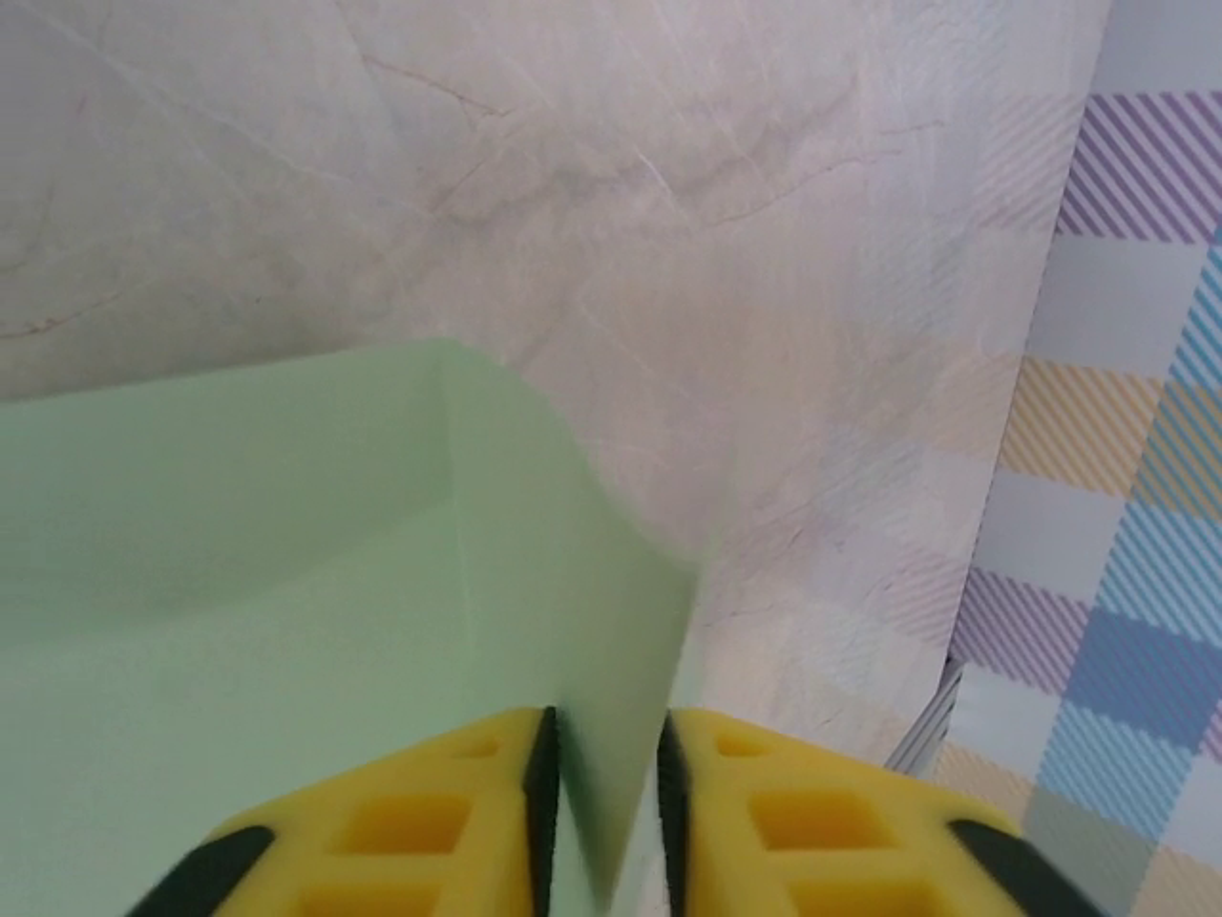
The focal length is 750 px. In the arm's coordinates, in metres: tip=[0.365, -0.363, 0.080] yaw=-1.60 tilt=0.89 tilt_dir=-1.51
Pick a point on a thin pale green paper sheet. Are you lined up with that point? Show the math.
Thin pale green paper sheet: pixel (281, 572)
Where the gripper would land, going straight down: (606, 744)
Error right in the image ≈ -0.009 m
Error up in the image ≈ 0.008 m
Image right, in the arm's axes = (cos(yaw), sin(yaw)) = (cos(-1.60), sin(-1.60)) = (-0.029, -1.000)
Image up, in the arm's axes = (-sin(yaw), cos(yaw)) = (1.000, -0.029)
Move = error right × image right + error up × image up = -0.009 × (-0.029, -1.000) + 0.008 × (1.000, -0.029) = (0.008, 0.009) m
Target = tip + move = (0.365, -0.363) + (0.008, 0.009) = (0.373, -0.354) m
Distance to move = √(0.008² + 0.009²) = 0.012 m
Lined up (within 0.02 m)? 0.012 < 0.02, so yes
